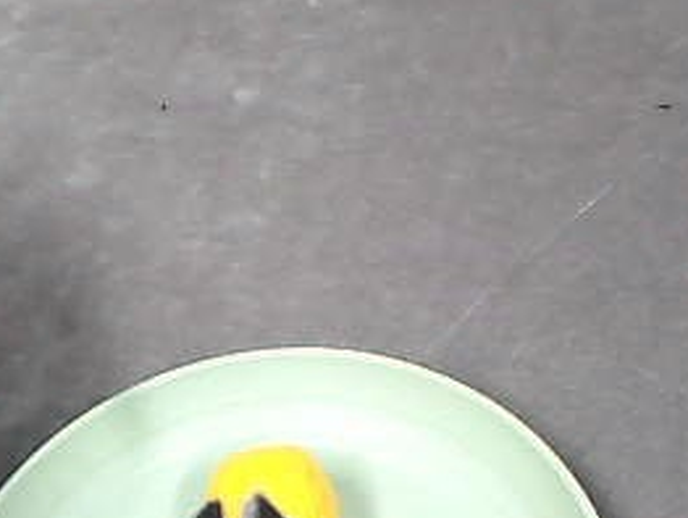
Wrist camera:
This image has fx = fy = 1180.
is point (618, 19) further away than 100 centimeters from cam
no
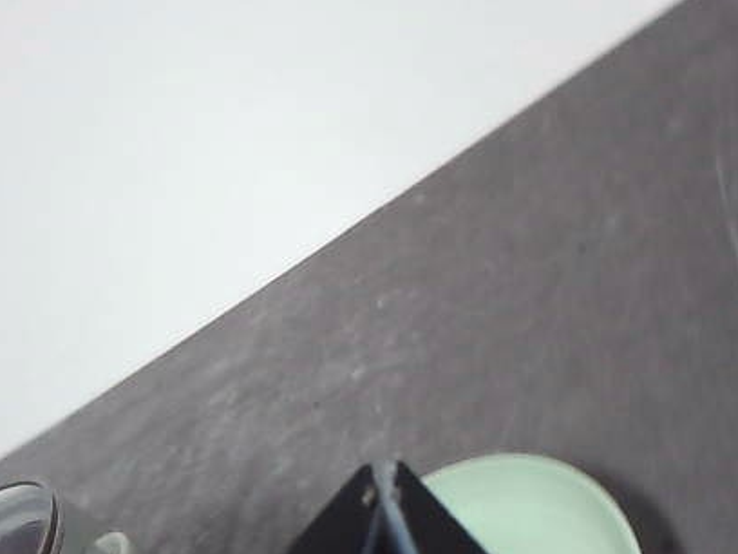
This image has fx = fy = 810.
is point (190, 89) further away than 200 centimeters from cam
no
